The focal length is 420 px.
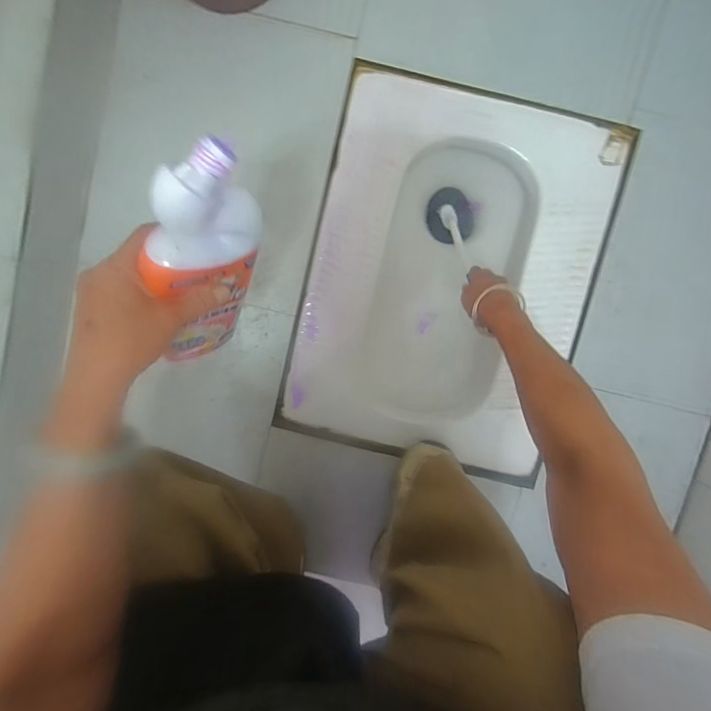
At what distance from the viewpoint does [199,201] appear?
0.255 metres

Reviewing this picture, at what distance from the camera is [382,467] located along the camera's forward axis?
700 millimetres

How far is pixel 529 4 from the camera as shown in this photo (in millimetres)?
573

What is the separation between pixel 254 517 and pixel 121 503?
0.219m

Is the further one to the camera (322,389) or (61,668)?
(322,389)

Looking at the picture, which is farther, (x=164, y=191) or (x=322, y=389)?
(x=322, y=389)

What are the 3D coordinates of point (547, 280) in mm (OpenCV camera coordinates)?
(302, -119, 639)

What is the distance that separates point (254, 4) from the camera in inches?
23.01

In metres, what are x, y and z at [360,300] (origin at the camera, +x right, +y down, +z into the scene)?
(0.008, -0.090, 0.668)

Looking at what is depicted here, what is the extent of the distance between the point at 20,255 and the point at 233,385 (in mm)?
339

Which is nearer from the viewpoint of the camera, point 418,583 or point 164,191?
point 164,191

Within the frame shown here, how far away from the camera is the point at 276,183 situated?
2.114 ft

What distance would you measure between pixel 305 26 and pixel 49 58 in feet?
1.132

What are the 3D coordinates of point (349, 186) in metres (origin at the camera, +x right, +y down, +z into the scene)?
(-0.009, -0.263, 0.632)

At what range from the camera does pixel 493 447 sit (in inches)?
26.54

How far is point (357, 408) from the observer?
2.281 ft

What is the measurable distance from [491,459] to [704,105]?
618mm

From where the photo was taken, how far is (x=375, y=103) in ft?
1.986

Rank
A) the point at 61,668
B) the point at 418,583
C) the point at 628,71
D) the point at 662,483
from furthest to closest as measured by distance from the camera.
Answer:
the point at 662,483
the point at 628,71
the point at 418,583
the point at 61,668

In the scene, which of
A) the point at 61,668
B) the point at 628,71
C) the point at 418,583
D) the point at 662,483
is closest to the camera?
the point at 61,668

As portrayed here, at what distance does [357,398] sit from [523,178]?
0.441 metres

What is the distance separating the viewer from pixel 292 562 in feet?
2.045

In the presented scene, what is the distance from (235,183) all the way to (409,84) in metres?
0.311
